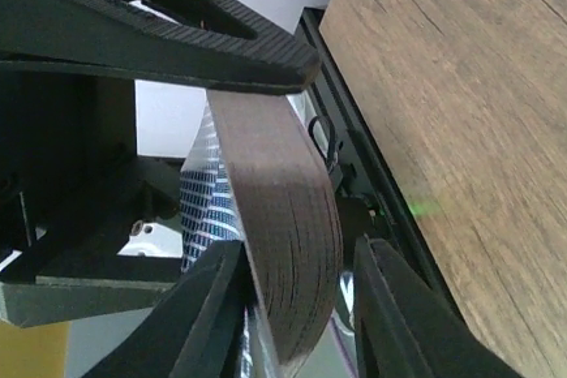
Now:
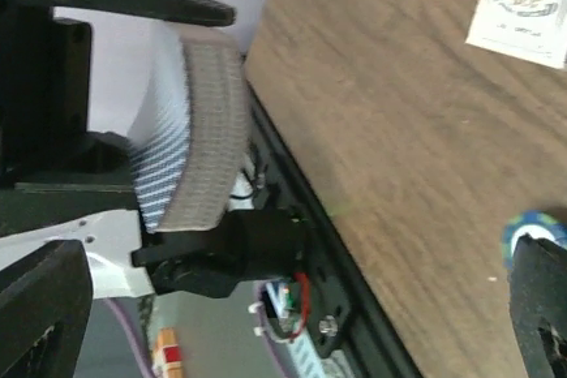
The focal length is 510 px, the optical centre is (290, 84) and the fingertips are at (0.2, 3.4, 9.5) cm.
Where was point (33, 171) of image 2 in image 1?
[61, 249]
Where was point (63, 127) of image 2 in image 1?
[105, 158]
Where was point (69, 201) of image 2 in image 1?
[101, 298]
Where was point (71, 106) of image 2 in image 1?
[111, 136]
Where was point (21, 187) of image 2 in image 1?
[43, 281]
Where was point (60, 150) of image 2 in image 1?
[104, 189]
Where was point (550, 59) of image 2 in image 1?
out of view
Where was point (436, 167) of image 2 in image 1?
[559, 192]
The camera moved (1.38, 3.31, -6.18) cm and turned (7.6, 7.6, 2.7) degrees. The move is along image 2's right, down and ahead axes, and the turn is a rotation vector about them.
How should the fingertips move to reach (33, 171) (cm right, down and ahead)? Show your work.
Same point in image 1: (61, 249)
Lens distortion: small
With the camera's turn undone = (61, 249) rotated by (-7.6, -7.6, -2.7) degrees = (-32, 358)
Disparity in y = 358 − 171 = 187 px
Pixels from centre = 358 − 84 = 274 px
Depth = (focal length × move down − pixels from centre × move ahead) / disparity = (510 × 3.31 − 274 × (-6.18)) / 187 = (1688.1 − (-1693.32)) / 187 = 3381.42 / 187 = 18.1 cm
Right of the camera = (x − centre x) × depth / focal length = (33 − 290) × 18.1 / 510 = -9.1 cm
Down from the camera = (y − centre y) × depth / focal length = (171 − 84) × 18.1 / 510 = 3.1 cm
Offset = (right, down, depth) − fingertips = (-9.1, 3.1, 18.1) − (0.2, 3.4, 9.5) = (-9.3, -0.3, 8.6) cm
Would closing now pinch that exact spot? no
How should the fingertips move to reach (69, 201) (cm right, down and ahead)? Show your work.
Same point in image 1: (101, 298)
Lens distortion: small
With the camera's turn undone = (101, 298) rotated by (-7.6, -7.6, -2.7) degrees = (16, 412)
Disparity in y = 412 − 201 = 211 px
Pixels from centre = 412 − 84 = 328 px
Depth = (focal length × move down − pixels from centre × move ahead) / disparity = (510 × 3.31 − 328 × (-6.18)) / 211 = (1688.1 − (-2027.04)) / 211 = 3715.14 / 211 = 17.6 cm
Right of the camera = (x − centre x) × depth / focal length = (69 − 290) × 17.6 / 510 = -7.6 cm
Down from the camera = (y − centre y) × depth / focal length = (201 − 84) × 17.6 / 510 = 4.0 cm
Offset = (right, down, depth) − fingertips = (-7.6, 4.0, 17.6) − (0.2, 3.4, 9.5) = (-7.8, 0.6, 8.1) cm
Would closing now pinch that exact spot? no
